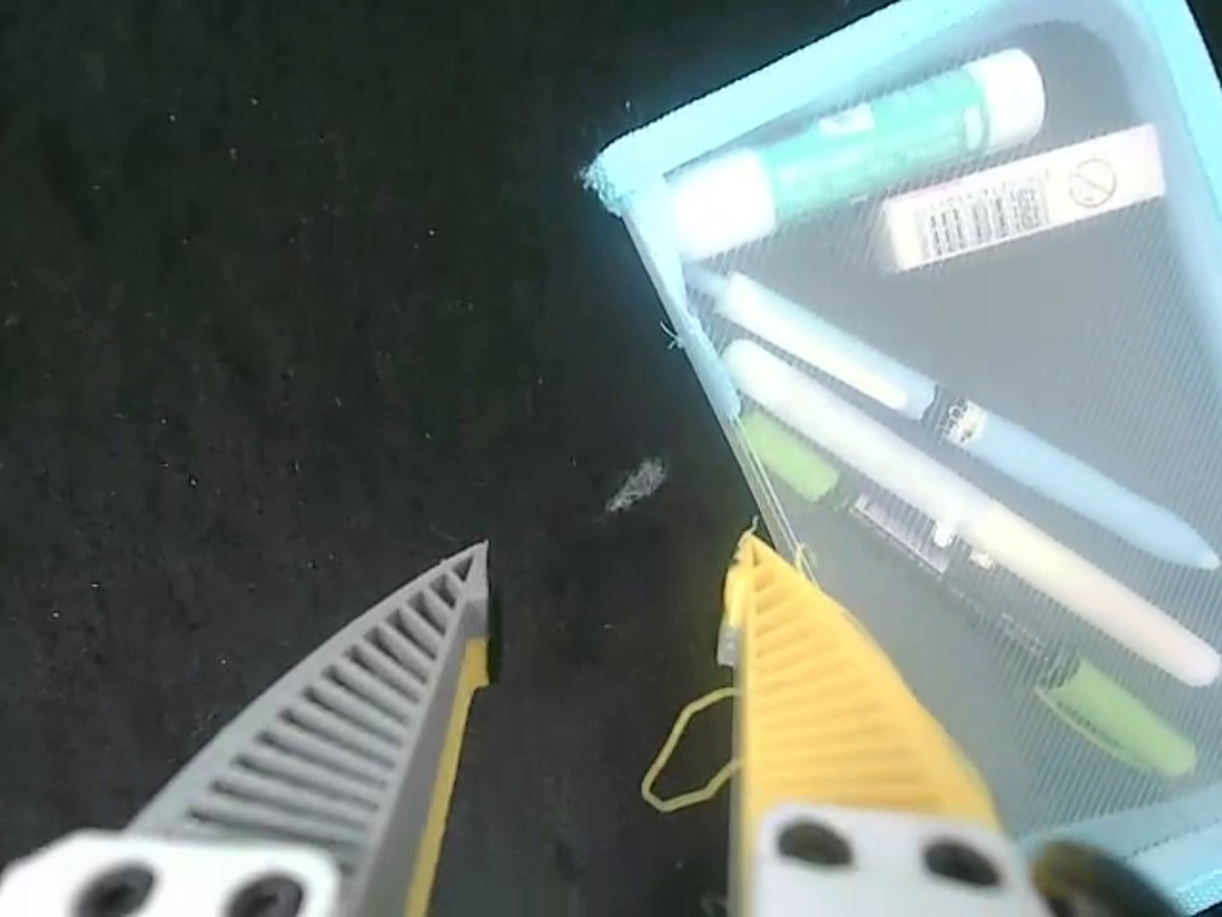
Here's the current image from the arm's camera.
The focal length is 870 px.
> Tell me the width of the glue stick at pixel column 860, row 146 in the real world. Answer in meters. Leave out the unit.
0.018
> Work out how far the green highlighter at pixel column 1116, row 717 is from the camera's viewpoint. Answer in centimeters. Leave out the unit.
20.3
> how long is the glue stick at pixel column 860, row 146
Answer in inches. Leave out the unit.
3.2
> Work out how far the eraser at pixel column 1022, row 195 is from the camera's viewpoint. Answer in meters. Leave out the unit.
0.192
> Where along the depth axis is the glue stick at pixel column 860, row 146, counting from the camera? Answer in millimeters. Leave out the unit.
191
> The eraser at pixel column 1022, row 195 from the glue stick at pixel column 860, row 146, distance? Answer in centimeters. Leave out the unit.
3.8
